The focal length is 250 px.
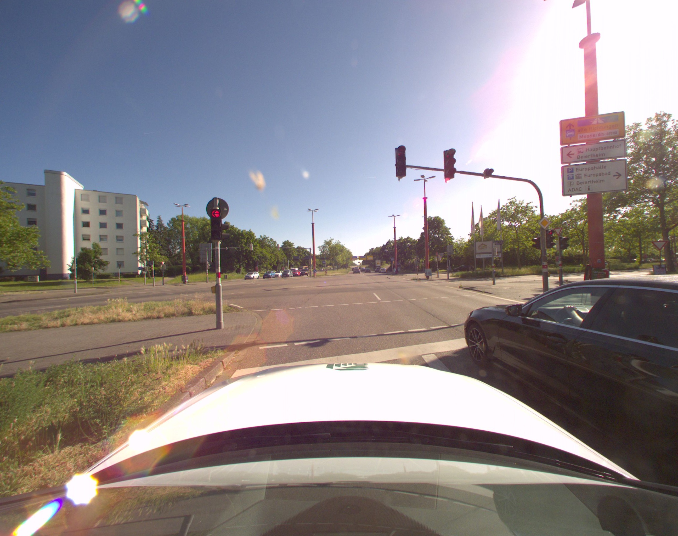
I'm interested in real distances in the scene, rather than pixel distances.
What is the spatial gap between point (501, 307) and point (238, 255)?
66.6m

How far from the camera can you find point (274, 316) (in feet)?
28.4

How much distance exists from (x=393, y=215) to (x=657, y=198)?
36.6m

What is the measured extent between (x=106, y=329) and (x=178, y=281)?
158ft

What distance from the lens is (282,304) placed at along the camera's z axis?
11.5 metres

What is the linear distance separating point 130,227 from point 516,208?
245 feet

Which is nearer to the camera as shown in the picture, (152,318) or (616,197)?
(152,318)

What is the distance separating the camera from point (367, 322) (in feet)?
23.7

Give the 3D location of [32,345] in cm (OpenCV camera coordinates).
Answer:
(-714, 178, 581)

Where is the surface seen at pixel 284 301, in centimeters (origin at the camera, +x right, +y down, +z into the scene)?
(-286, 170, 1235)

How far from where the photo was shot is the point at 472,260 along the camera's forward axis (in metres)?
66.2

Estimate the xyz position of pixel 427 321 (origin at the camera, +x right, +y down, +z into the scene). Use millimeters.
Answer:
(2398, 1563, 7299)

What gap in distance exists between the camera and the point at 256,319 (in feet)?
26.7

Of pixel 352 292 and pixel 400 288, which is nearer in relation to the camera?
pixel 352 292

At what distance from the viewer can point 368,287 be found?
20000 mm

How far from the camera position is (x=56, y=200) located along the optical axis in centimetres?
4775

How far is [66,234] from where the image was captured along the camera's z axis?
48.6 metres

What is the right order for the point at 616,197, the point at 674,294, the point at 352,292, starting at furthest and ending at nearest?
the point at 616,197, the point at 352,292, the point at 674,294

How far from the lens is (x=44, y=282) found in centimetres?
4282

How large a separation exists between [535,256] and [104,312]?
87.5m

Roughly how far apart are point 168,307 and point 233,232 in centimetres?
6020

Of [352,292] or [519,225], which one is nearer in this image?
[352,292]

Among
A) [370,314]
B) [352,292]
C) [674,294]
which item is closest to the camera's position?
[674,294]
